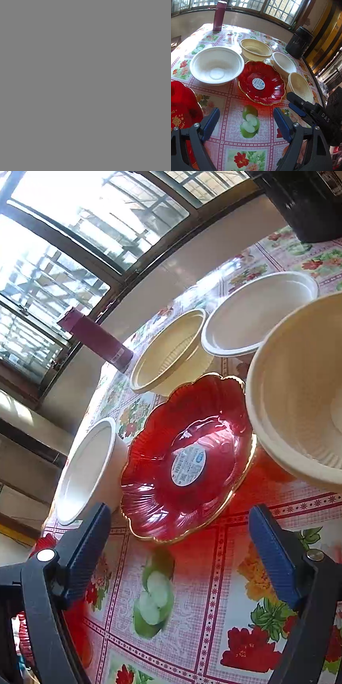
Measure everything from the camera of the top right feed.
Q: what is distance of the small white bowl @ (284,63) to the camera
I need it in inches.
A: 14.8 in
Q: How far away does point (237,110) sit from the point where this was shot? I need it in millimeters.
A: 195 mm
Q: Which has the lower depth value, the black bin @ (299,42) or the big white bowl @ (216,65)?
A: the big white bowl
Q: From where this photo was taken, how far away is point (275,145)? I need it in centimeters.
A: 17.0 cm
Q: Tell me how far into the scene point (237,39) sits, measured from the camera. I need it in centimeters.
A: 40.6 cm
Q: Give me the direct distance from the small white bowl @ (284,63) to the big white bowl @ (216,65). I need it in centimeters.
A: 30.6 cm
